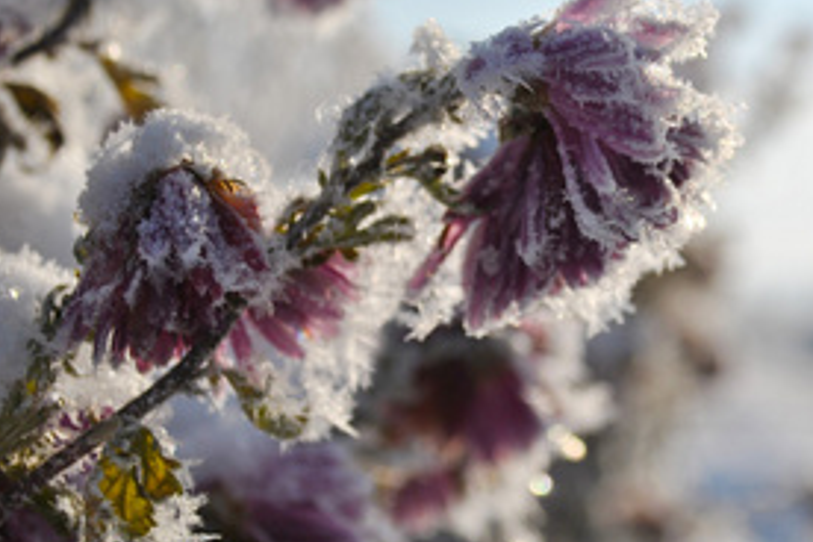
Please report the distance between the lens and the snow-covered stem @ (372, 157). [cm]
21.2

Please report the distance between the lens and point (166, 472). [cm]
21.3

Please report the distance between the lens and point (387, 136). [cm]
21.2

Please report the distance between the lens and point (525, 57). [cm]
20.3

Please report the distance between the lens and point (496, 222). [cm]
22.5

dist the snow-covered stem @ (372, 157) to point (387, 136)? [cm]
0.3

